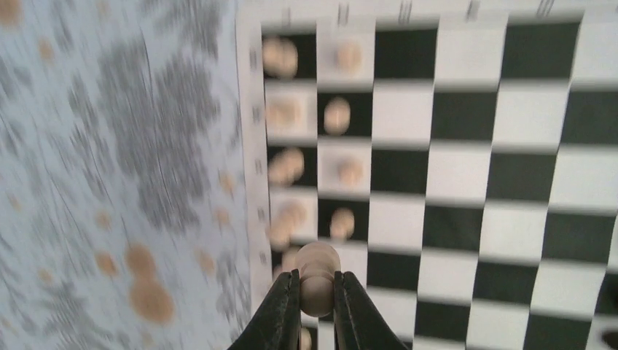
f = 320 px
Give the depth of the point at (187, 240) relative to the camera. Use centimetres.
The distance from the camera to the point at (187, 240) is 26.5 cm.
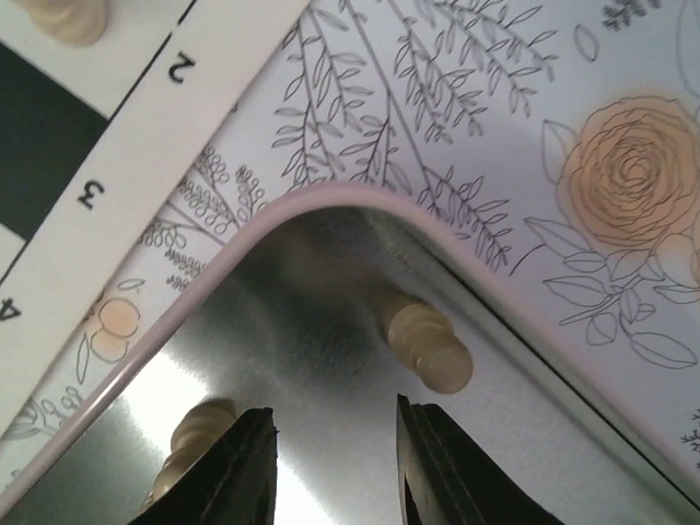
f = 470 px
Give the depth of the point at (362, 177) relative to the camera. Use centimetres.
The distance from the camera to the point at (362, 177) is 11.8 cm.
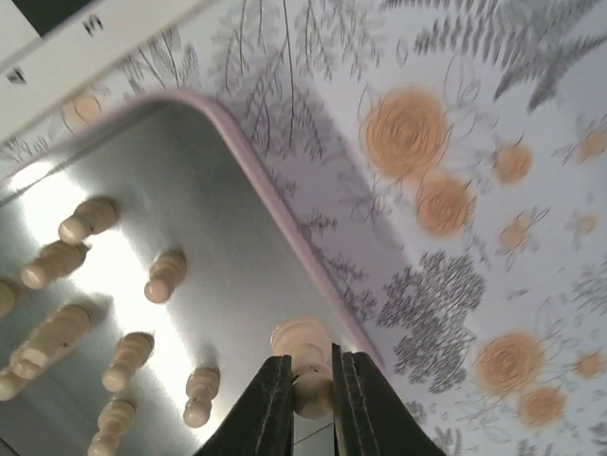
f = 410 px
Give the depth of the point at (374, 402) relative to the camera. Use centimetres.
The distance from the camera to the point at (374, 402) is 6.7 cm.
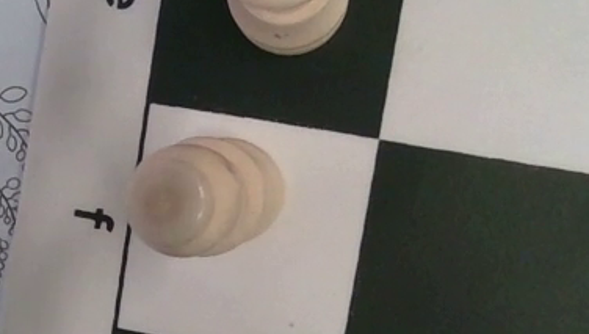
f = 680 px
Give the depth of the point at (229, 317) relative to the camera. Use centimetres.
The distance from the camera to the point at (229, 317) is 10.8 cm.
